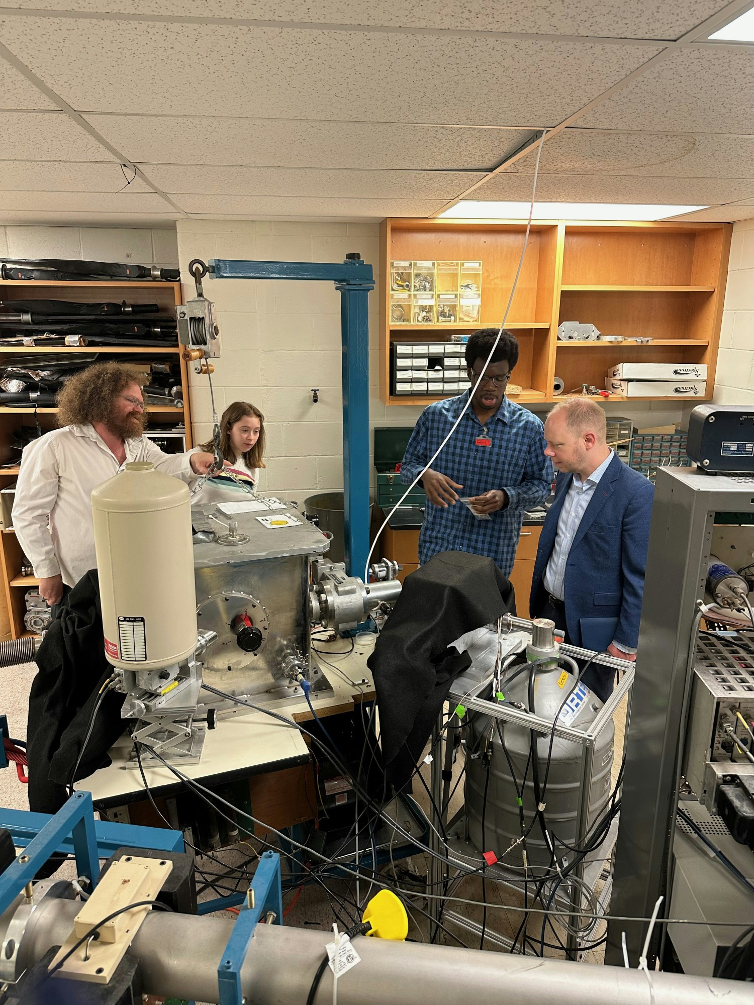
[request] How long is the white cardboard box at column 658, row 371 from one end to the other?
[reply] 40 cm.
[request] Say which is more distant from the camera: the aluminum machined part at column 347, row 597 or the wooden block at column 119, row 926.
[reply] The aluminum machined part.
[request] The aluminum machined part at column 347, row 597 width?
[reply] 21 cm.
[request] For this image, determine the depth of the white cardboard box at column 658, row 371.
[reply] 328 cm.
